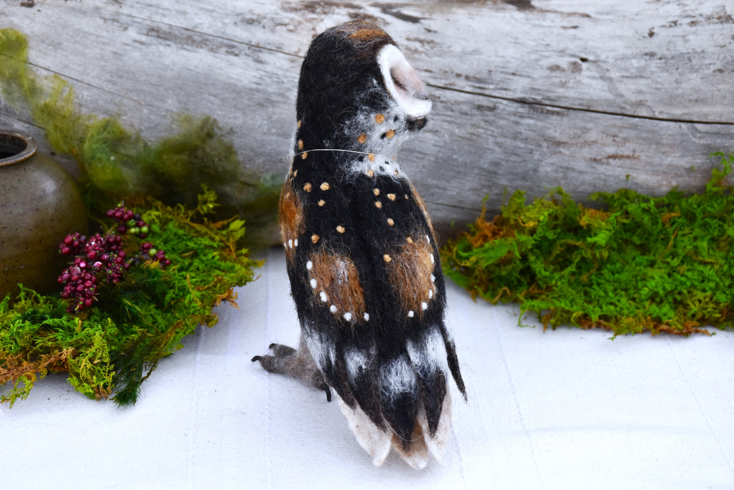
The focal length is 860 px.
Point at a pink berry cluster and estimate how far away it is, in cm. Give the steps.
Pixel: (102, 259)
Opposite edges: (61, 293), (146, 224)
Apparent size = √((146 - 61)² + (293 - 224)²) = 109 px
Real size ≈ 6.5 cm
Depth = focal length × real size / apparent size = 860 × 6.5 / 109 = 51.3 cm
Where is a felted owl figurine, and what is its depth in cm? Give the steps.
Pixel: (366, 248)
Opposite edges: (341, 24), (384, 458)
Apparent size = √((384 - 341)² + (458 - 24)²) = 436 px
Real size ≈ 20.7 cm
Depth = focal length × real size / apparent size = 860 × 20.7 / 436 = 40.8 cm
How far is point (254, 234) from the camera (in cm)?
62.1
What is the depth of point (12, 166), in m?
0.513
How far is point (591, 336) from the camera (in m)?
0.554
